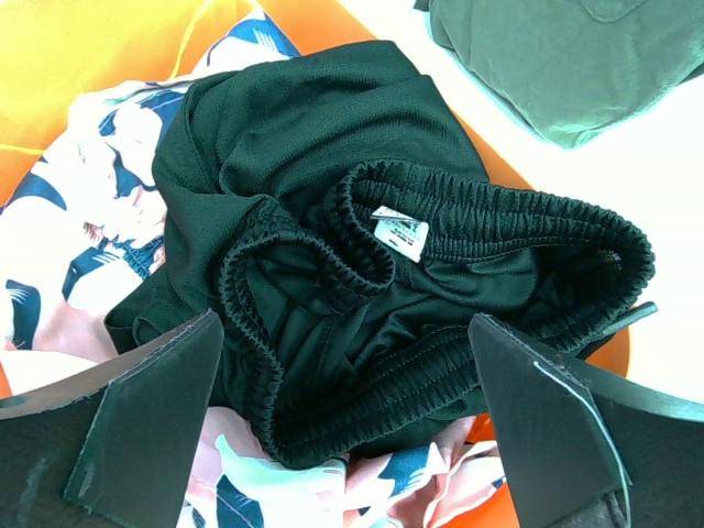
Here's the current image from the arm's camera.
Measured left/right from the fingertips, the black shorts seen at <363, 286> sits 0.6 centimeters to the right.
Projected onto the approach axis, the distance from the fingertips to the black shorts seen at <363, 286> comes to 4.1 centimeters.
